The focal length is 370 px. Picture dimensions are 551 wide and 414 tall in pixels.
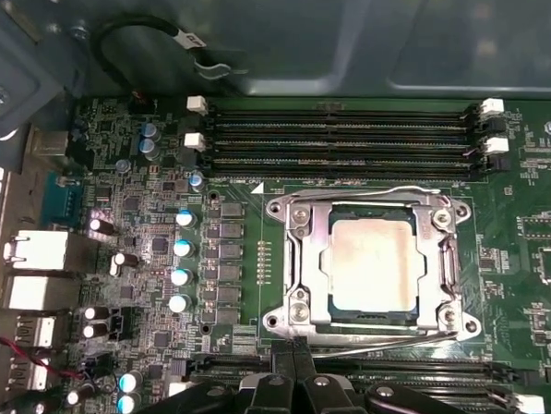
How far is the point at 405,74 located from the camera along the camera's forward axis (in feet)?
0.604

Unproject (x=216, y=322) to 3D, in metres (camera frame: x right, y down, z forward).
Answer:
(-0.028, 0.054, 0.169)

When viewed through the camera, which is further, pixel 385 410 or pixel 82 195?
pixel 82 195

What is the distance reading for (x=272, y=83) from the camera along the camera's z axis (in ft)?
0.650

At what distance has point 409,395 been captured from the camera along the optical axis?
0.342 feet

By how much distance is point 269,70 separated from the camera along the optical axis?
18.7cm

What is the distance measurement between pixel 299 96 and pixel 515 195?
4.86 inches

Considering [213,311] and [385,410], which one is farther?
[213,311]

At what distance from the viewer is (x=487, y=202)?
18.7 centimetres

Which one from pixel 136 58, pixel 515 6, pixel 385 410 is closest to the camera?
pixel 385 410

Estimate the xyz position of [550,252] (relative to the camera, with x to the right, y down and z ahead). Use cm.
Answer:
(13.6, 2.3, 18.1)

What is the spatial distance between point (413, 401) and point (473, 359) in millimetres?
88

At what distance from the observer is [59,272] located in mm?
163

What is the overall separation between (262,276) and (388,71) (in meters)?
0.118

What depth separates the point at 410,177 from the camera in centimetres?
18.8

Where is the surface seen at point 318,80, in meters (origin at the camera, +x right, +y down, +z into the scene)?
(0.023, -0.066, 0.195)

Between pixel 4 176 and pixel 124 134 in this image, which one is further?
pixel 124 134

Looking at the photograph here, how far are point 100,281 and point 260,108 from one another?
122mm

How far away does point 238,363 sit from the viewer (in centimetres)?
16.8

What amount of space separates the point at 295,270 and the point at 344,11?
0.113m

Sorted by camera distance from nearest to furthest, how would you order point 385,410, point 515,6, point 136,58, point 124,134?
1. point 385,410
2. point 515,6
3. point 136,58
4. point 124,134

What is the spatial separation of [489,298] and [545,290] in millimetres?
28

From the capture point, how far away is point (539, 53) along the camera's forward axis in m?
0.167
